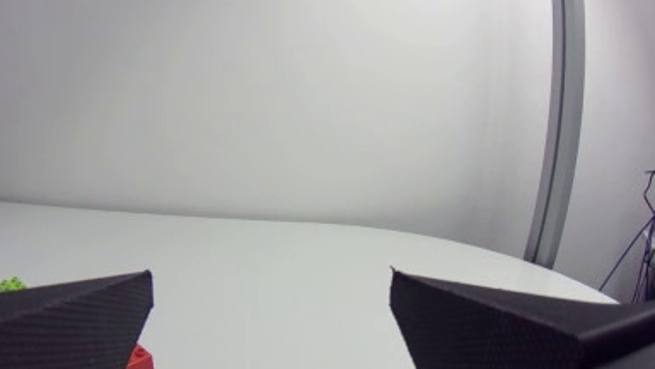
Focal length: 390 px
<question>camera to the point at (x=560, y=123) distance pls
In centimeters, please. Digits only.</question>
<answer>62</answer>
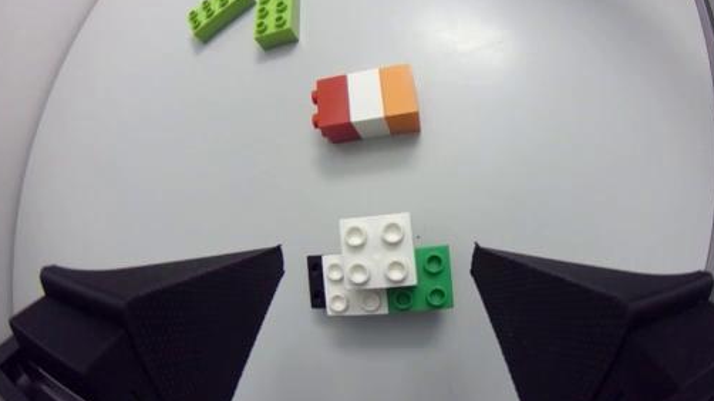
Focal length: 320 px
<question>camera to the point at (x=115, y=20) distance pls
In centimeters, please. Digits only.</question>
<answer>31</answer>
